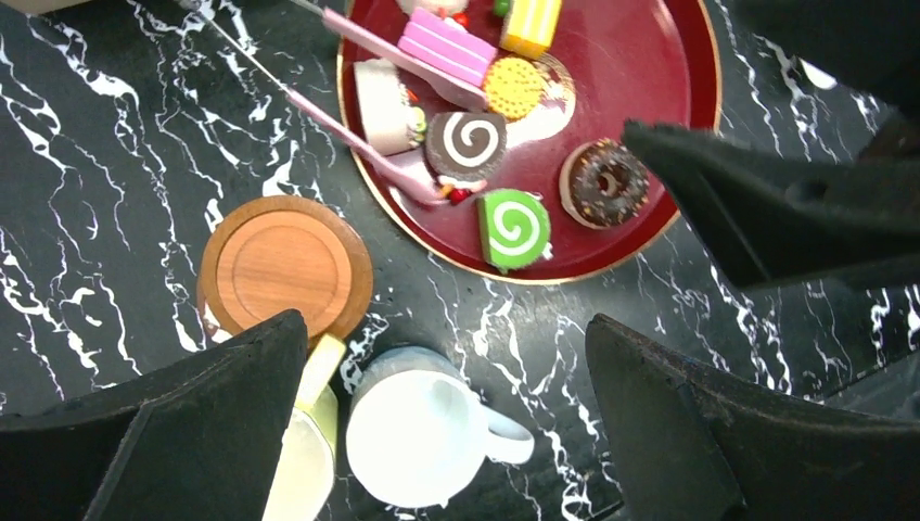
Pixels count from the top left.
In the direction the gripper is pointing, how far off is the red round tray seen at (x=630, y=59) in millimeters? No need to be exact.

297 millimetres

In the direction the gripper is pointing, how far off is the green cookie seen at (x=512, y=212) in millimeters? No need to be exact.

166 millimetres

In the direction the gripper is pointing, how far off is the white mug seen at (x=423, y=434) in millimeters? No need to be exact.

27 millimetres

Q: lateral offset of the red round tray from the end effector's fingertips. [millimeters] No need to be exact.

151 millimetres right

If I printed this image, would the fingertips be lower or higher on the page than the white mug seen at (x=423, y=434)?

higher

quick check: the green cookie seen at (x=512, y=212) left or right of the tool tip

right

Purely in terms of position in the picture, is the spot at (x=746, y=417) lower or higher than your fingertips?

lower

